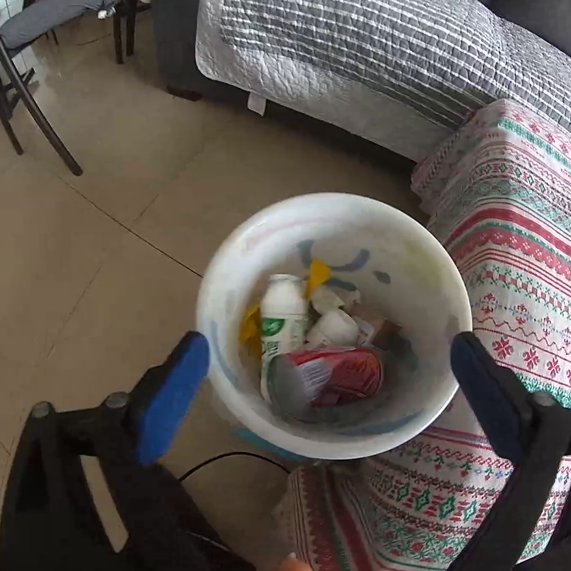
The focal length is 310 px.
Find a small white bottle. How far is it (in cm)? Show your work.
Pixel: (282, 303)
Opposite edges: (261, 338), (304, 338)
Span in the image = 304 - 261 = 43 px
Actual span: about 3.7 cm
Depth = focal length * actual span / span in the image = 310 * 3.7 / 43 = 26.7 cm
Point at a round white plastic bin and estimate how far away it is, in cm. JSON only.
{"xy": [376, 249], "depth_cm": 26.7}
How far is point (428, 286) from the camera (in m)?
0.231
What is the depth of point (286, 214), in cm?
22.3
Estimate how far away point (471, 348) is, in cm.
9.4
